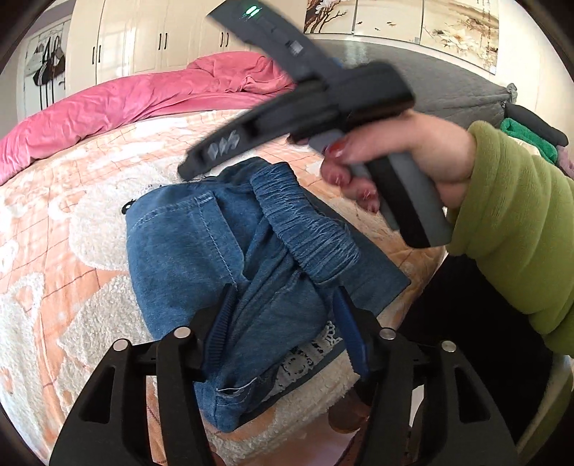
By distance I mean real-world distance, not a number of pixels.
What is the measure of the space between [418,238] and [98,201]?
363mm

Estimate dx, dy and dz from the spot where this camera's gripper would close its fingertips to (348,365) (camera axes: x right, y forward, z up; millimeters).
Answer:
(47, 4, -59)

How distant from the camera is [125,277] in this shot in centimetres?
14.3

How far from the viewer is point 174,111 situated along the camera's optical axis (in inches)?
25.47

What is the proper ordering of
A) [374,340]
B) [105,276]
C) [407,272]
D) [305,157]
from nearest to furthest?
[374,340] → [105,276] → [407,272] → [305,157]

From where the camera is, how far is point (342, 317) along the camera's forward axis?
96mm

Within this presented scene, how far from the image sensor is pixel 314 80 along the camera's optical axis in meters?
0.084

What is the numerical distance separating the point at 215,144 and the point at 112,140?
0.536 meters

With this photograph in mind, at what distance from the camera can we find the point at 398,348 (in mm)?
64

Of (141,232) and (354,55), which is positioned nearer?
(141,232)

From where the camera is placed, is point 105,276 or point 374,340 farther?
point 105,276

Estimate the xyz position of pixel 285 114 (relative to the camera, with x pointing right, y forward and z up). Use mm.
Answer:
(1, 89, 55)

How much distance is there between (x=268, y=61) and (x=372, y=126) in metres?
1.069

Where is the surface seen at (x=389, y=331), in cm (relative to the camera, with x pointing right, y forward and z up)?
(4.2, 7.5, -3.8)

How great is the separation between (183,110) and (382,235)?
798 mm

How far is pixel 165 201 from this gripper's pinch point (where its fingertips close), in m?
0.110

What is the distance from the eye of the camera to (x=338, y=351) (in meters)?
0.131

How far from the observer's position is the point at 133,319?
121 mm

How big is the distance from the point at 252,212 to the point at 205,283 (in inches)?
2.22

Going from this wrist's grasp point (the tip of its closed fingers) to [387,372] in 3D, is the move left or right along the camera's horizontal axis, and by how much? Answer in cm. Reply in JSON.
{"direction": "right", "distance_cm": 3.3}

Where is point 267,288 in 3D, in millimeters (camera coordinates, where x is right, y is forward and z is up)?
(-9, 113, -27)

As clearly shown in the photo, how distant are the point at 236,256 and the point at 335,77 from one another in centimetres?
10.8

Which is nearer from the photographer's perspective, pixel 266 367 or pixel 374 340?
pixel 374 340

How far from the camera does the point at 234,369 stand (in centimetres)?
8.5

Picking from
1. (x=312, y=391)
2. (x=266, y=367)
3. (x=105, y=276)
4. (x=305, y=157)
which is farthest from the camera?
(x=305, y=157)

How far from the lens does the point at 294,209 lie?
0.137m

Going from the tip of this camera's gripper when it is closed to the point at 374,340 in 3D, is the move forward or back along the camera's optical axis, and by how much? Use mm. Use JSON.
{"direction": "back", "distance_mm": 58}
